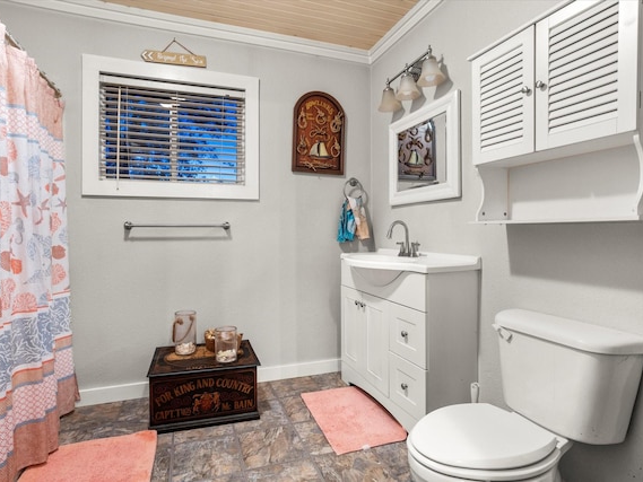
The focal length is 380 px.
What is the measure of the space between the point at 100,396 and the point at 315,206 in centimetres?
190

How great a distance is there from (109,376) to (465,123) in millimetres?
2610

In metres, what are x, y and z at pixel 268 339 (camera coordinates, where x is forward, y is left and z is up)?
(2.71, 0.39, -0.71)

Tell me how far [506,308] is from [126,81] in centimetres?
255

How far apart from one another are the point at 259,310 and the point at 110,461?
121 centimetres

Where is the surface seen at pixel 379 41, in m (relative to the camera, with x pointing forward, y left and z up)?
(2.75, -0.42, 1.46)

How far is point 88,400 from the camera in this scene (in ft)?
7.54

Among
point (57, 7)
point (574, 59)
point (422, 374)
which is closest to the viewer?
point (574, 59)

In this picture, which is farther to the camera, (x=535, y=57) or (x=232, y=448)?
(x=232, y=448)

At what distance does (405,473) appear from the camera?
1.69 m

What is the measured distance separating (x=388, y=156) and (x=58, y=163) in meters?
2.09

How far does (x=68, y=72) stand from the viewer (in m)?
2.24

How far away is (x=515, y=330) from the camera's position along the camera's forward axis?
1.50 metres

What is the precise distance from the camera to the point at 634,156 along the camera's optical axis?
1.26 m

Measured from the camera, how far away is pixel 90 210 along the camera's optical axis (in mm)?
2302

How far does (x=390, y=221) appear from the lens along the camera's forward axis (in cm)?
273

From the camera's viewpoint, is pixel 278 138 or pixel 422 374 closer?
pixel 422 374

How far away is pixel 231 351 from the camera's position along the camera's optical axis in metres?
2.21

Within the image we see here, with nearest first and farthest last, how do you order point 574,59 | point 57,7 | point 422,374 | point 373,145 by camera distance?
point 574,59, point 422,374, point 57,7, point 373,145

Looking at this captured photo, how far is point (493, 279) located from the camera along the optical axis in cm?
184

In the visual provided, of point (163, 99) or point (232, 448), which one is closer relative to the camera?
point (232, 448)

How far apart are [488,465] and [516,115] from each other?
1.21 metres

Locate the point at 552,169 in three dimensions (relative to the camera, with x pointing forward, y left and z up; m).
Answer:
(1.55, -0.93, 0.29)
